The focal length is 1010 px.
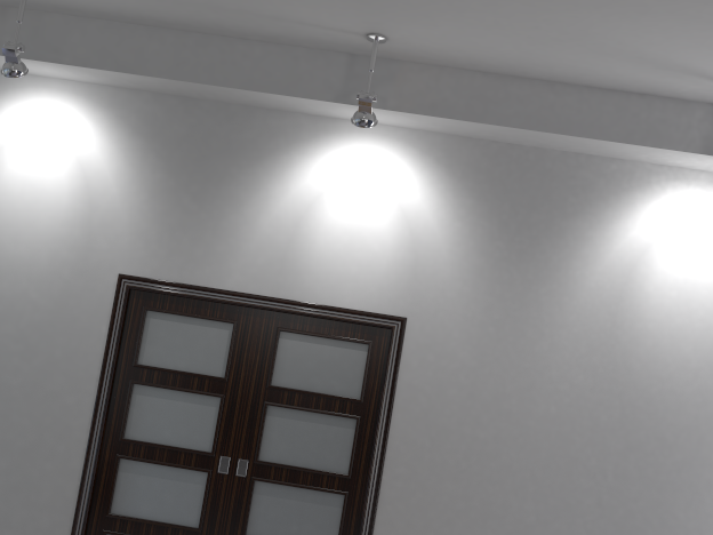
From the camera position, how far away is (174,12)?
228 inches

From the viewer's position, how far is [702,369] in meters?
5.86

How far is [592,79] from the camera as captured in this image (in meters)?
5.74

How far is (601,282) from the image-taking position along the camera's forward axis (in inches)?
235

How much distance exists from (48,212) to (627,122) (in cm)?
349

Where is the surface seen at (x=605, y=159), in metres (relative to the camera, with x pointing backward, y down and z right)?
(-6.10, -0.64, 1.49)

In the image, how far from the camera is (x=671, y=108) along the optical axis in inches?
229

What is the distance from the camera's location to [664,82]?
5.62m

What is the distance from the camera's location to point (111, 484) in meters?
5.97

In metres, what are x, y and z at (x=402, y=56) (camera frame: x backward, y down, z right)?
(-5.88, -1.20, 0.27)

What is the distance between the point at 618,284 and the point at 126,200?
3.00 m

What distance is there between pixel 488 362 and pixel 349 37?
202 centimetres

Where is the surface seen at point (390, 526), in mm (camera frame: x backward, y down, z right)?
(-5817, 1507, 196)

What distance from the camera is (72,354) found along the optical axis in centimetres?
610

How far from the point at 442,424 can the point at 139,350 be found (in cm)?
187

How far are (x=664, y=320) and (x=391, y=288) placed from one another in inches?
63.6

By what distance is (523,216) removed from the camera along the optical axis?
6.07 meters

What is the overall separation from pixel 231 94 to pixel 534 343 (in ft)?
7.62
